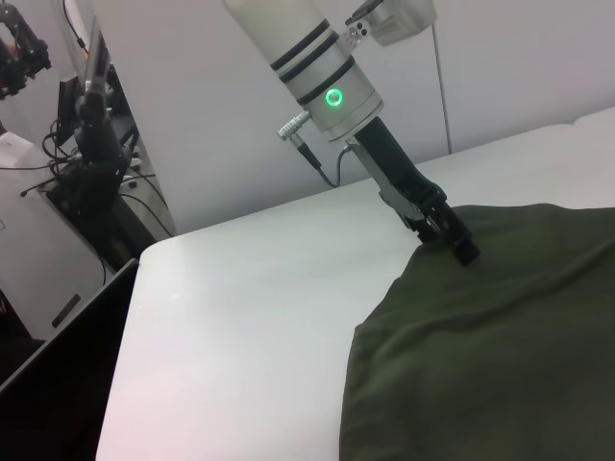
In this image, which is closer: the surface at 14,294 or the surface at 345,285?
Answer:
surface at 345,285
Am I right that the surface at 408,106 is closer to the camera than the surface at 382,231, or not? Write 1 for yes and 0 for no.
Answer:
0
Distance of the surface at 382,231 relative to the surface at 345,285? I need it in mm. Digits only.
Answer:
106
